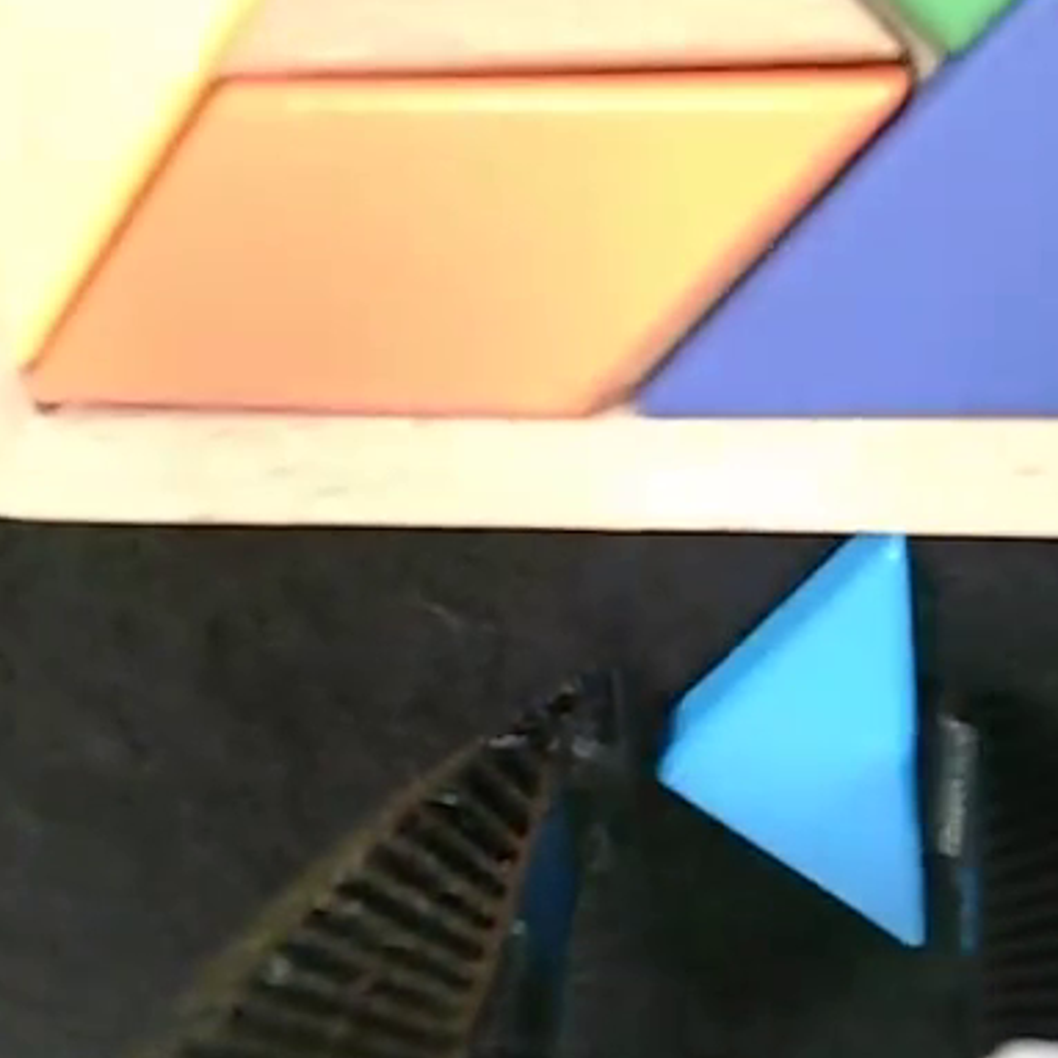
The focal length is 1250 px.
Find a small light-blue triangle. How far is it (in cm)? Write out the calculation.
Pixel: (819, 741)
Opposite edges: (663, 752), (917, 740)
Span in the image = √((917 − 663)² + (752 − 740)²) = 254 px
True span ≈ 2.6 cm
Distance = focal length × true span / span in the image = 1250 × 2.6 / 254 = 12.8 cm
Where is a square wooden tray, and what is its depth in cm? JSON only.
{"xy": [672, 473], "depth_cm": 11.7}
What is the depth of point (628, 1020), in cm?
15.6
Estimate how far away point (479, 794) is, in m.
0.11
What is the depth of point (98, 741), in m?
0.14
